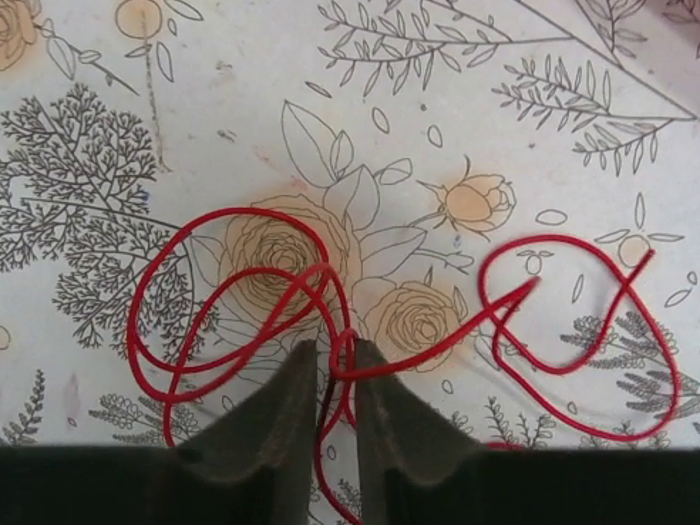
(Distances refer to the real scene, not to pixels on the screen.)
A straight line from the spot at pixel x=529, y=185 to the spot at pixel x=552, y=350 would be 4.8 cm long.
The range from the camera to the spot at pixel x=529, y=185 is 15.6 cm.
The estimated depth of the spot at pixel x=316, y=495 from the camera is 16.9 cm.
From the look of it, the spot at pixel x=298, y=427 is 8.9 cm from the camera.
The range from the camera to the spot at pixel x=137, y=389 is 16.5 cm.
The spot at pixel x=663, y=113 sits 15.3 cm from the camera.
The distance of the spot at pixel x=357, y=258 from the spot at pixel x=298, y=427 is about 7.6 cm.
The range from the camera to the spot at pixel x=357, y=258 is 15.9 cm.
